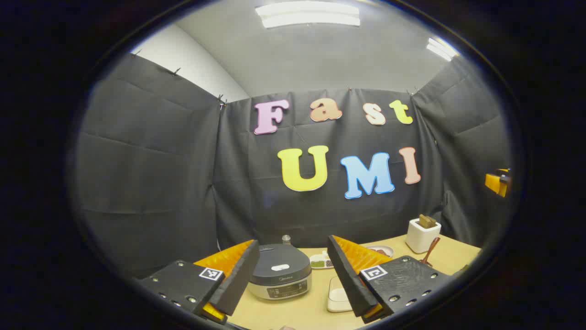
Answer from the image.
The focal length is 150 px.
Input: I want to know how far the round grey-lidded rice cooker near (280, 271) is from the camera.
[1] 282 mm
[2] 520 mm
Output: 1
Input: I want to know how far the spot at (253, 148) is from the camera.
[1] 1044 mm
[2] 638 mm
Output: 1
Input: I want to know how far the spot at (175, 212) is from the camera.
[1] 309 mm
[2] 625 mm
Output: 2
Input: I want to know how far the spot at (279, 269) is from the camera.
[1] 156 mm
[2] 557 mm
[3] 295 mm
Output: 3
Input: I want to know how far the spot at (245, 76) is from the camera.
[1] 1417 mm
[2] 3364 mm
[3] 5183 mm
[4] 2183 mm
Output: 4
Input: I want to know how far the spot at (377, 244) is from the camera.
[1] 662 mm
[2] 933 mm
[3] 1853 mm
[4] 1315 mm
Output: 1
